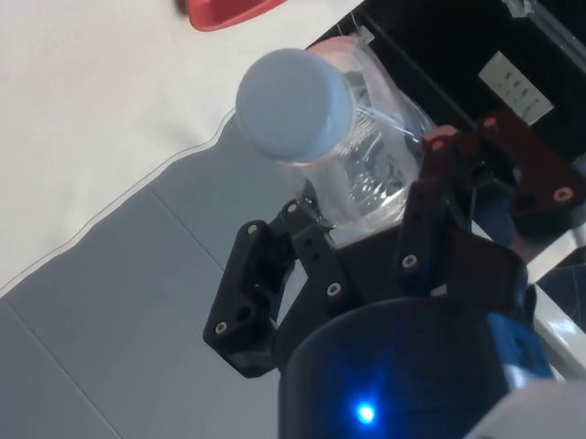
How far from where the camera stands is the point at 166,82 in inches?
20.59

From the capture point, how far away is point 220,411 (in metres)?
1.12

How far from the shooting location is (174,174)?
123.9 centimetres

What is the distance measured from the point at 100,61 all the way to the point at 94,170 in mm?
158

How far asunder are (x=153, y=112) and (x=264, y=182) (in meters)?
0.68

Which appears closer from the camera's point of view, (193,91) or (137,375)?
(193,91)

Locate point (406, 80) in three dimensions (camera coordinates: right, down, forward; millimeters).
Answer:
(483, -646, 2431)

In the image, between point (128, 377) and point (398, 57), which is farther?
point (398, 57)

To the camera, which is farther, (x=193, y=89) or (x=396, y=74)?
(x=396, y=74)

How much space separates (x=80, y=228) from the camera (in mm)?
646

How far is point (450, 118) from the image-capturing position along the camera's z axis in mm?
2357

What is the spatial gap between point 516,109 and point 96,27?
1.97 meters

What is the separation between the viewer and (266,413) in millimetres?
1118

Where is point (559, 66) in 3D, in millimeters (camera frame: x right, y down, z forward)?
(837, -516, 1776)

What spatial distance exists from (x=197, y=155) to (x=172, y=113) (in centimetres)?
66.7

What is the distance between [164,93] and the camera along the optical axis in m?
0.54

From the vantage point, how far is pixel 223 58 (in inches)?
22.58
